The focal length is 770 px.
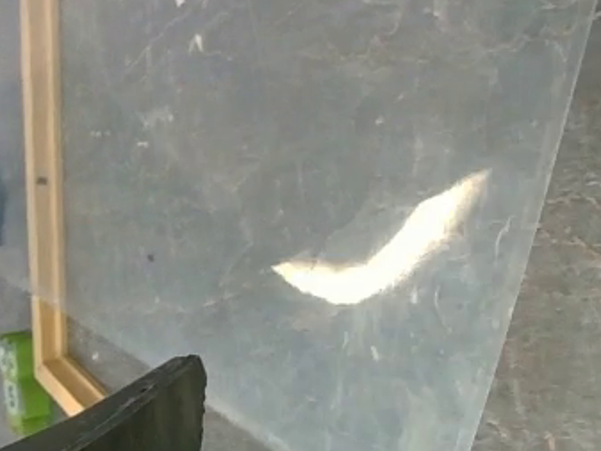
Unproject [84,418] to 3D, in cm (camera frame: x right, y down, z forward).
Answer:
(-3.0, 2.7, 11.3)

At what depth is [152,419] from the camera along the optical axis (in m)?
0.119

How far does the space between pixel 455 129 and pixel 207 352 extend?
0.592 ft

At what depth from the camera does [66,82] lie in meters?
0.470

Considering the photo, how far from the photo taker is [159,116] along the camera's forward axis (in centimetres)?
37.2

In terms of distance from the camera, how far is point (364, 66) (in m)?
0.246

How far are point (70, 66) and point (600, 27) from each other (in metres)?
0.353

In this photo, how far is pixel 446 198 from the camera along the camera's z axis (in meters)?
0.219

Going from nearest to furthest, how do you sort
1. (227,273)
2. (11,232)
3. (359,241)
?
(359,241) < (227,273) < (11,232)

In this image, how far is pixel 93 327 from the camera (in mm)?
469

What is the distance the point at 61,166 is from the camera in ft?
1.606

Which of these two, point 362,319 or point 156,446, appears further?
point 362,319

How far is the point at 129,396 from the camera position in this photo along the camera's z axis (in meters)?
0.122

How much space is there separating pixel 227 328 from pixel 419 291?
126mm

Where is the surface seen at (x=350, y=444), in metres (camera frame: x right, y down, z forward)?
(0.018, 0.077, 0.265)

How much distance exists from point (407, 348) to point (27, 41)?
1.143 ft

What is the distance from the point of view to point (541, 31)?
0.187 m

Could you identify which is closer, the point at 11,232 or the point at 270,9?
the point at 270,9

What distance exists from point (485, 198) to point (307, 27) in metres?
0.100

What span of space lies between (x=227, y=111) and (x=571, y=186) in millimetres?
170

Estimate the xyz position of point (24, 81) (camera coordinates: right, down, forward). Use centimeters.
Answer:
(-16.2, -8.5, 50.0)

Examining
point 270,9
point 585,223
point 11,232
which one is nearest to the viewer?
point 585,223

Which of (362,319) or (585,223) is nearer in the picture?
(585,223)
